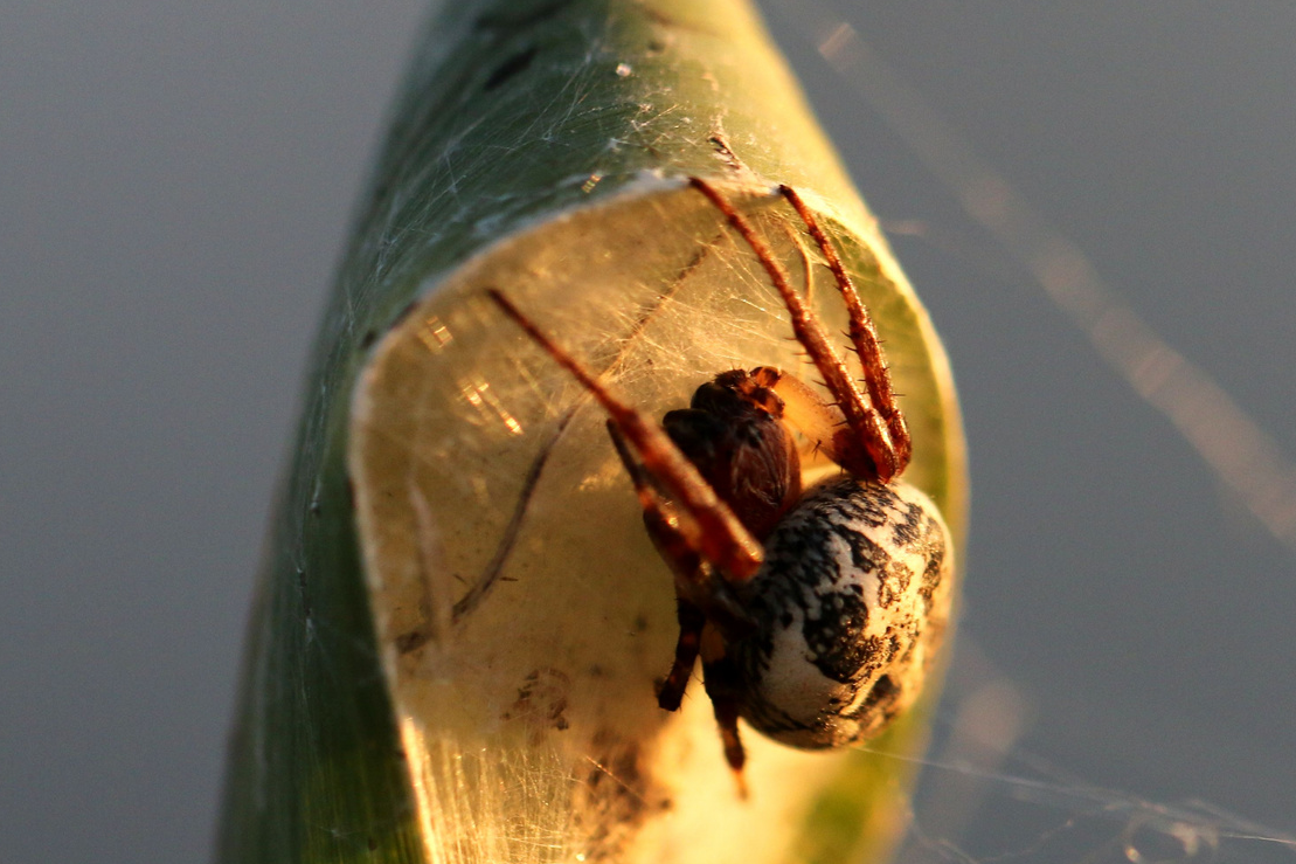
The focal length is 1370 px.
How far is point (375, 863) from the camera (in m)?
0.03
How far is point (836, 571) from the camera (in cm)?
3.5
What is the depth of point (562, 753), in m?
0.03
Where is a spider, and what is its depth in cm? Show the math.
Pixel: (776, 537)
Edge pixels: (709, 184), (836, 746)
Span in pixels = sqrt((836 - 709)^2 + (746 - 184)^2) = 576 px
Actual span ≈ 1.5 cm
Depth = focal length * actual span / span in pixels = 1370 * 1.5 / 576 = 3.6 cm
